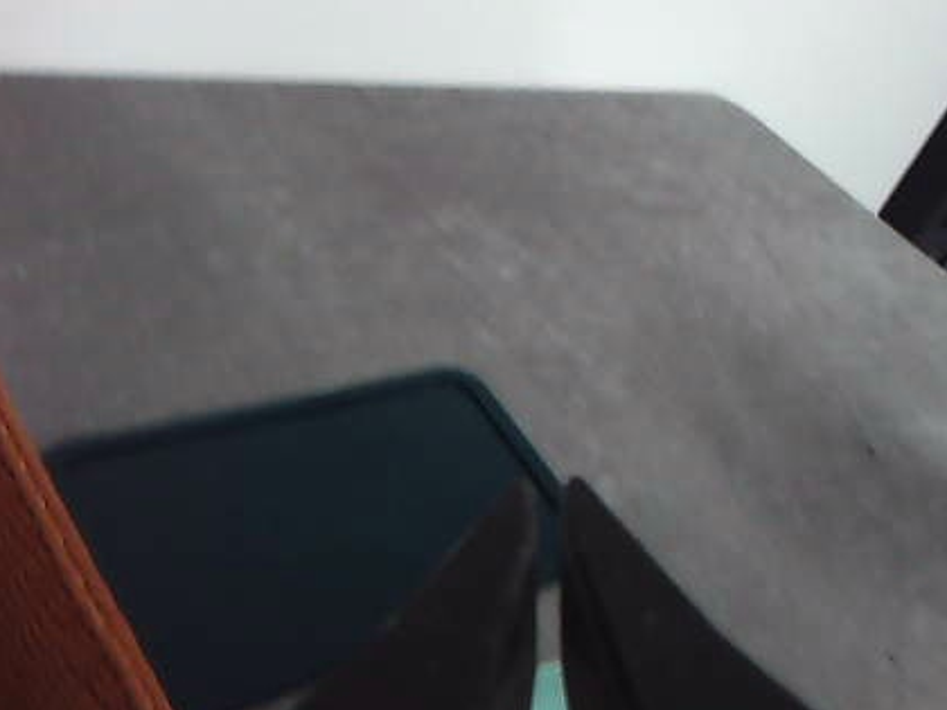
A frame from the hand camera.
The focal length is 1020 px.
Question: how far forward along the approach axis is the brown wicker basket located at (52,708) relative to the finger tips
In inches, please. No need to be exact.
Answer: 8

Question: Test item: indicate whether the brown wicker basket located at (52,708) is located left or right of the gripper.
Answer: left

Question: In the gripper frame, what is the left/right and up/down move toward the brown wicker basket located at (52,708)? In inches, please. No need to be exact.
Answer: left 7 / down 9

